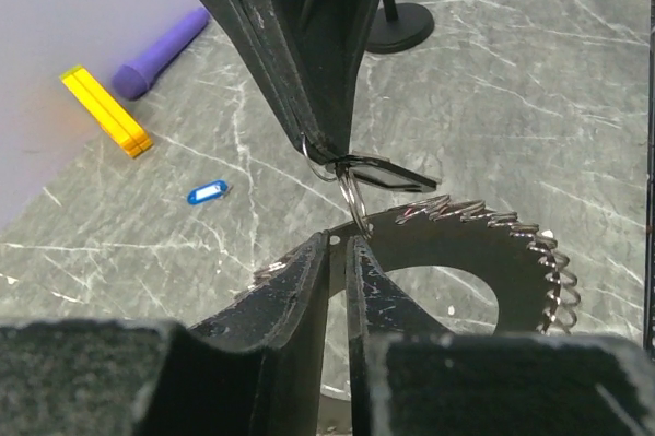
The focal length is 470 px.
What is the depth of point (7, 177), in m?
0.597
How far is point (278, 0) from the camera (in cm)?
12.3
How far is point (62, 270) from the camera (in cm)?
51.6
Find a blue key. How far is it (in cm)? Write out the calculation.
Position in the image: (209, 191)
Endpoints: (187, 199), (228, 185)
Size in the image = sqrt((228 - 187)^2 + (199 - 185)^2) = 43 px
True size: about 4.9 cm
Depth = focal length * true size / size in the image = 470 * 4.9 / 43 = 53.6 cm
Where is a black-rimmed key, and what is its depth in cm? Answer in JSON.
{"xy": [382, 173], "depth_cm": 15.2}
